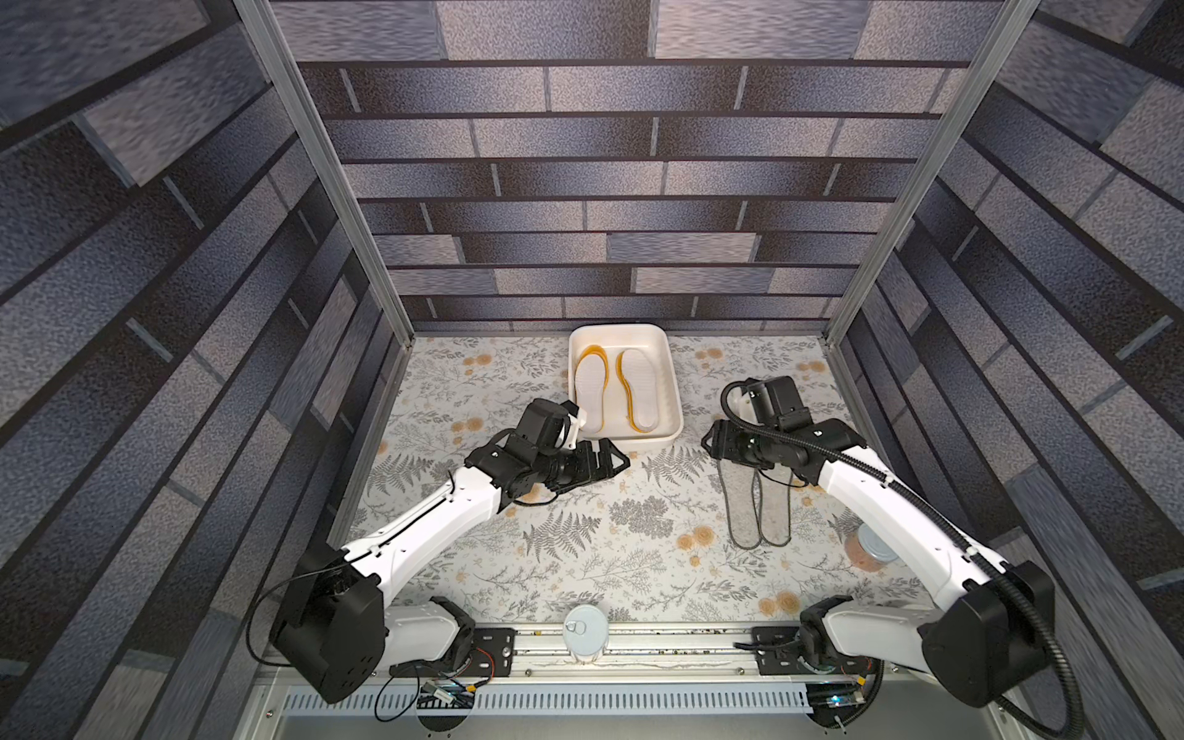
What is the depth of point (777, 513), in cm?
91.7
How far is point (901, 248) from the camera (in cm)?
100.6
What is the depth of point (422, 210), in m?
0.99
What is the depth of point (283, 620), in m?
0.43
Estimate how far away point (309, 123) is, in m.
0.82
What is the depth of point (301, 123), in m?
0.81
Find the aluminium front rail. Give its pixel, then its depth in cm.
(679, 649), 77.4 cm
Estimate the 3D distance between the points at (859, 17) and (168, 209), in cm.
106.5
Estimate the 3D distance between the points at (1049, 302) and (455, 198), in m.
1.07
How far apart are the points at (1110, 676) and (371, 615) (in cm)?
92.8
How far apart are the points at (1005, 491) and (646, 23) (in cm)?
98.3
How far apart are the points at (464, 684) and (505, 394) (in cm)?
59.5
